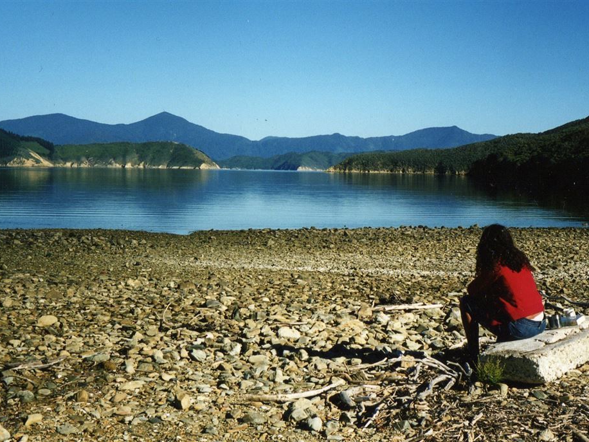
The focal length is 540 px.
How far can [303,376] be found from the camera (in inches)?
262

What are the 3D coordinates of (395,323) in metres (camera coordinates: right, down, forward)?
(1.72, 1.75, 9.20)

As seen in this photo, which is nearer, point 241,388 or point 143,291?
point 241,388

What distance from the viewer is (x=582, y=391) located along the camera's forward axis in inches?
244

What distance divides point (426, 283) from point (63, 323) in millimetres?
8923

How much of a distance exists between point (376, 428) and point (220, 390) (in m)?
1.82

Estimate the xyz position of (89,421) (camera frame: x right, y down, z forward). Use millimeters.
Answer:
(-1967, 1921, 5146)

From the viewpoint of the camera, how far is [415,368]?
653 centimetres

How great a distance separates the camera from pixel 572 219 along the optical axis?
42440 mm

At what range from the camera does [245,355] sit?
733 centimetres

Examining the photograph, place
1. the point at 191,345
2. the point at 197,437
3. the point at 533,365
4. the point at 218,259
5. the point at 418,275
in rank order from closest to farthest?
1. the point at 197,437
2. the point at 533,365
3. the point at 191,345
4. the point at 418,275
5. the point at 218,259

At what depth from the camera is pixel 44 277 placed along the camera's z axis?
499 inches

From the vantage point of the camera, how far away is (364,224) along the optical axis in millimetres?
39319

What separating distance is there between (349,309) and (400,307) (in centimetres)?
97

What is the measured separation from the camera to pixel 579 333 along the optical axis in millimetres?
7125

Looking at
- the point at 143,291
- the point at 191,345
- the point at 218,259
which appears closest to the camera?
the point at 191,345

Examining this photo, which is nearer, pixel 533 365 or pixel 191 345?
pixel 533 365

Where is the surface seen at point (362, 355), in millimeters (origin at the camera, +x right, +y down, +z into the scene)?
(955, 1893, 7573)

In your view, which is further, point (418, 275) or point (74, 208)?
point (74, 208)

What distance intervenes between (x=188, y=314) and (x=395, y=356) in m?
3.87

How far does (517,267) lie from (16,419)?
226 inches

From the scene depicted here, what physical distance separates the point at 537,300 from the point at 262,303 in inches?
213

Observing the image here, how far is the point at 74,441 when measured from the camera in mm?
4771
